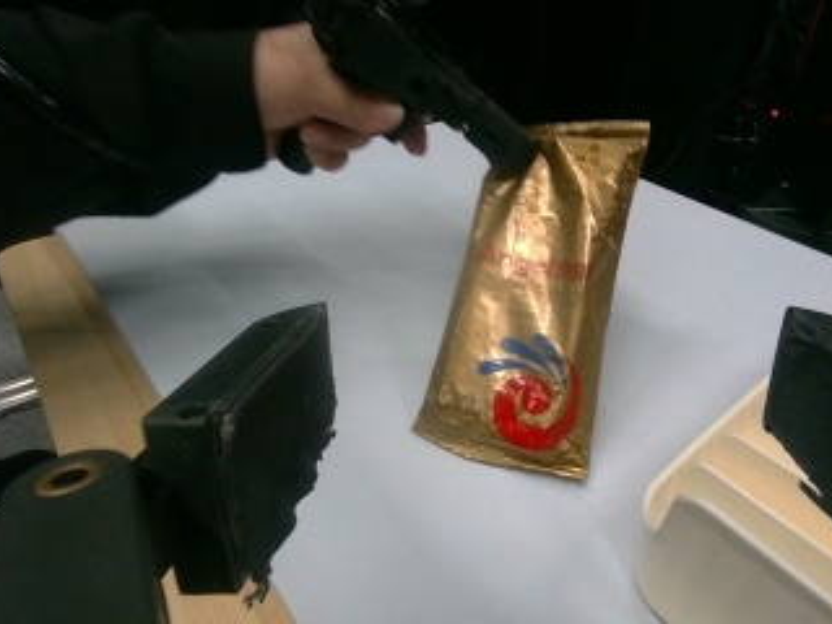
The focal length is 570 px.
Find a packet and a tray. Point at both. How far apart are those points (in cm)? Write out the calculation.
Packet: at (510, 396), depth ~ 29.9 cm
Tray: at (752, 560), depth ~ 17.2 cm
Offset across the image ~ 7.7 cm
Depth offset = 29.9 - 17.2 = 12.7 cm
Distance = sqrt(offset across the image**2 + depth offset**2) = sqrt(7.7**2 + 12.7**2) = 14.9 cm
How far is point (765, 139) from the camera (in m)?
1.88
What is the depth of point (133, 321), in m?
0.38
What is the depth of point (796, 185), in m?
2.02
